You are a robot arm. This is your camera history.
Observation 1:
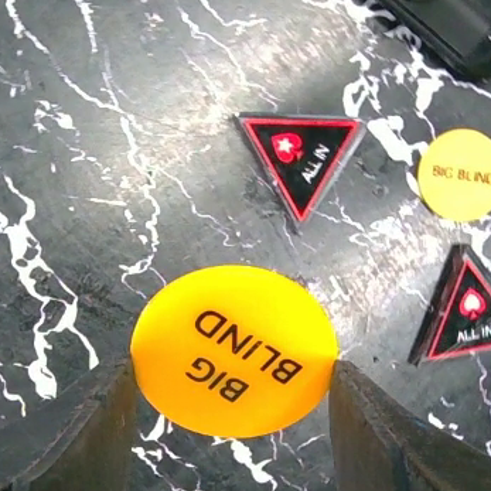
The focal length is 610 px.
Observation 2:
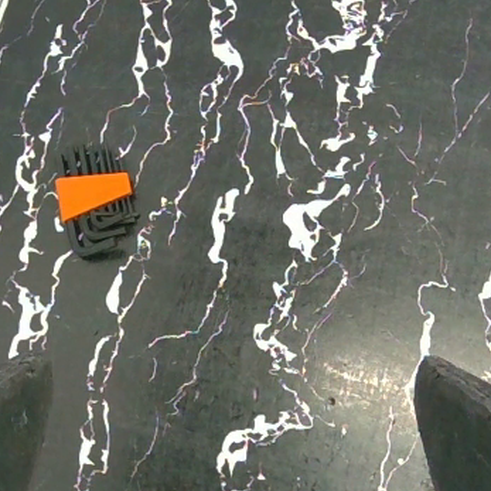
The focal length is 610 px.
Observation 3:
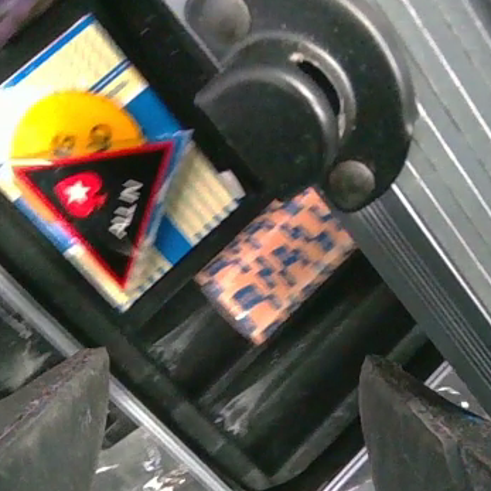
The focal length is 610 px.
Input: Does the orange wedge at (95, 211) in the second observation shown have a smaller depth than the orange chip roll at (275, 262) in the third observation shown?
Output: no
